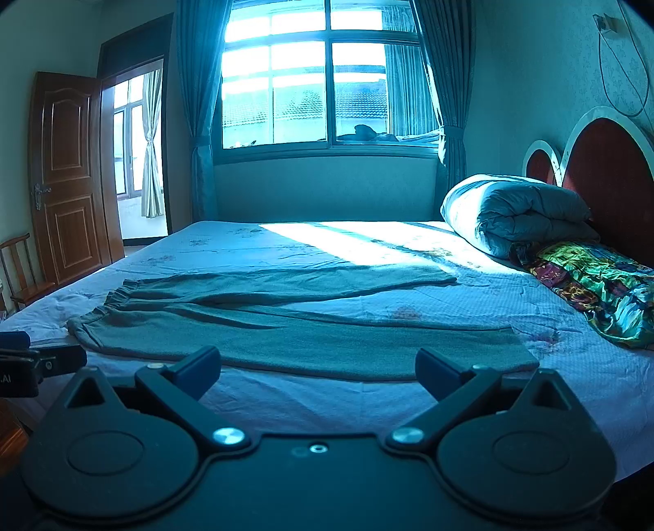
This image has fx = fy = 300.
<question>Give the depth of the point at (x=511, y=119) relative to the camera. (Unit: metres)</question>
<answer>roughly 1.425 m</answer>
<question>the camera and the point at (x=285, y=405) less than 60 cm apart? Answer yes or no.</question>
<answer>yes</answer>
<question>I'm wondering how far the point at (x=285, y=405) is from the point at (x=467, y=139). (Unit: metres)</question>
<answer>roughly 1.970 m</answer>
